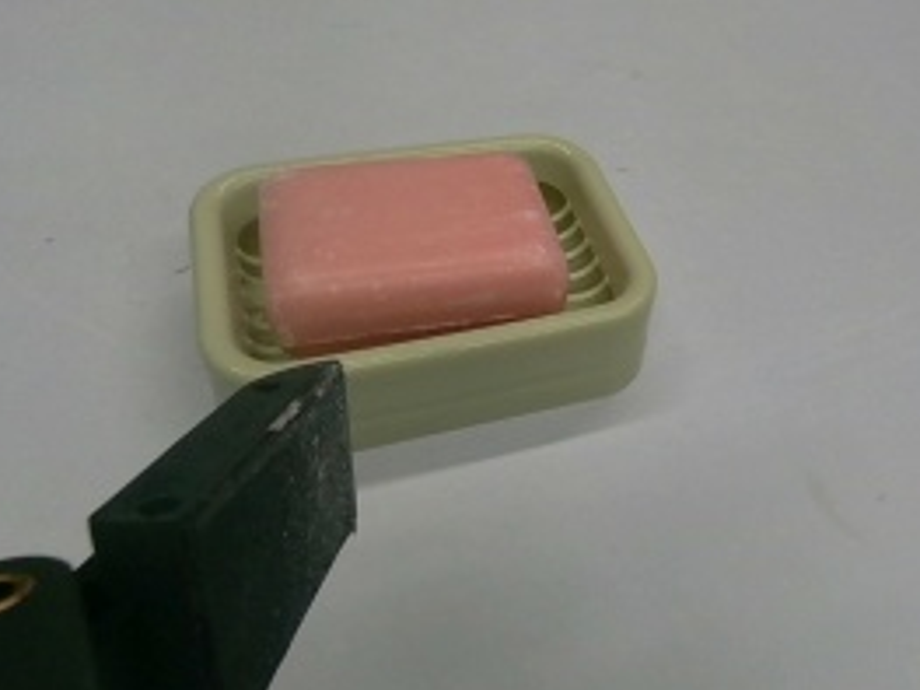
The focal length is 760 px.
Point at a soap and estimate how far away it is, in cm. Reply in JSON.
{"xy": [411, 250], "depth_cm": 19.3}
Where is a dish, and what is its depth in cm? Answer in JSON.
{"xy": [411, 376], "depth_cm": 19.2}
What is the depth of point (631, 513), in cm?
20.3
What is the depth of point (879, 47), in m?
0.38
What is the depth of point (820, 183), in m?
0.30
